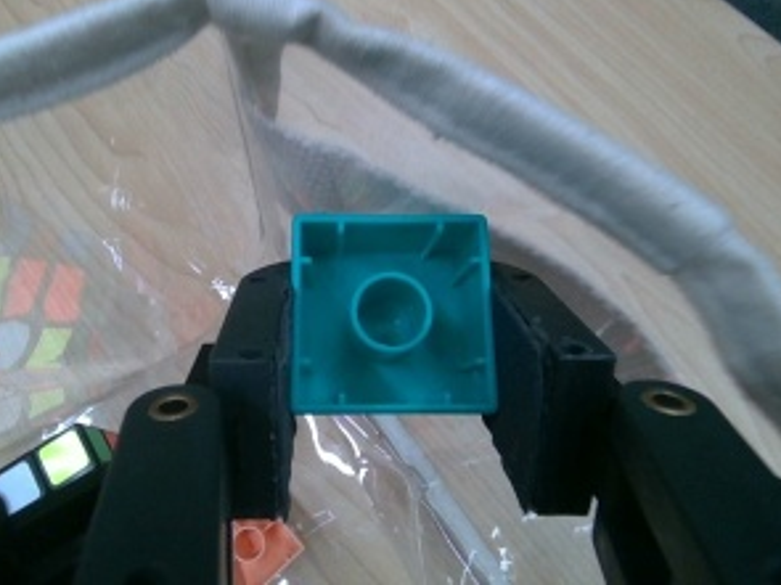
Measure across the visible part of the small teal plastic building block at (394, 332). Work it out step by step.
Actual span ≈ 3.2 cm
Edges: (394, 218), (394, 411)
Span in the image = 411 - 218 = 193 px
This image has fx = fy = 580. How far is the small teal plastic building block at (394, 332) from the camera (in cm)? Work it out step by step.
Depth = focal length × actual span / span in the image = 580 × 3.2 / 193 = 9.6 cm
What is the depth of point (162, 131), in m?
0.312
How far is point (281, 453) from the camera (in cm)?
7.7
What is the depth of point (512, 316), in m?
0.086
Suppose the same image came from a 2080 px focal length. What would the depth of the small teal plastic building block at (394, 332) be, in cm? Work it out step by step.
Depth = focal length × actual span / span in the image = 2080 × 3.2 / 193 = 34.5 cm
